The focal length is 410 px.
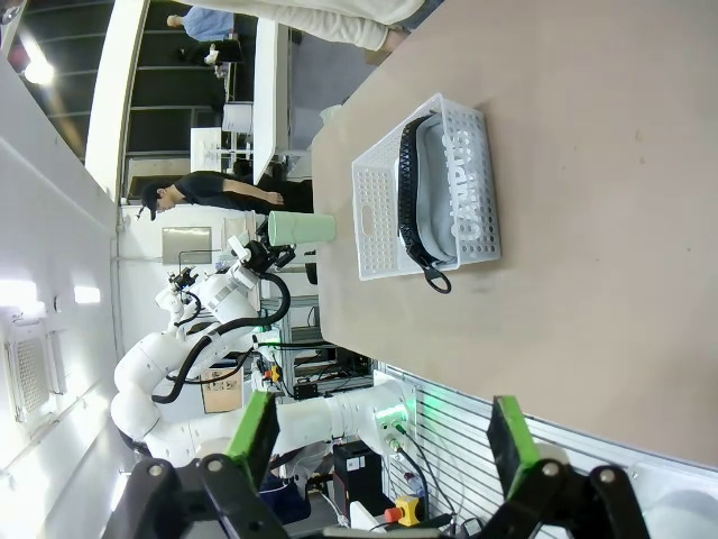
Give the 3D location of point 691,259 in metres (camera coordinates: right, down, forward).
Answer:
(0.287, -0.019, 0.261)

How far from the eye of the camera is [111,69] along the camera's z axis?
3572mm

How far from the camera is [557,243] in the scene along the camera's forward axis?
42.5 centimetres

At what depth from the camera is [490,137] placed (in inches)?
19.65

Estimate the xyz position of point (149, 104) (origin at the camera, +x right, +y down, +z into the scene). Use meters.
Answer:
(-2.269, -1.979, 3.898)

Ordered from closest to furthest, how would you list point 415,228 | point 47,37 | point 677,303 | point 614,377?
1. point 677,303
2. point 614,377
3. point 415,228
4. point 47,37

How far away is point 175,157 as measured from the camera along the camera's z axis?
4091mm

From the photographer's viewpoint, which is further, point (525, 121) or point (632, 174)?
point (525, 121)

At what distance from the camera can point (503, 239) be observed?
508 millimetres

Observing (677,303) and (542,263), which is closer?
(677,303)

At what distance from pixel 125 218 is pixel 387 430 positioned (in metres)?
4.19

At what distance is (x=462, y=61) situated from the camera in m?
0.53

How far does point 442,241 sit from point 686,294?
0.28 meters

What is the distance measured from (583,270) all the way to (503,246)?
0.13m

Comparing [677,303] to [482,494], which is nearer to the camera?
[677,303]

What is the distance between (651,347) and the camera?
12.35 inches

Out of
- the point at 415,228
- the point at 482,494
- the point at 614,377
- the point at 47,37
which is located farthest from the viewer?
the point at 47,37

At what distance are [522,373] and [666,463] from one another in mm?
252

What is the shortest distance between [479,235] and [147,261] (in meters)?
4.42

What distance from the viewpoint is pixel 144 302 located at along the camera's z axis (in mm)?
4191

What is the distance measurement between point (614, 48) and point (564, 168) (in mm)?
147

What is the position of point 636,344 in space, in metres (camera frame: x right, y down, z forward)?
(0.277, 0.060, 0.331)

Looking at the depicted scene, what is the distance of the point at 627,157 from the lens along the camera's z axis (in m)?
0.31
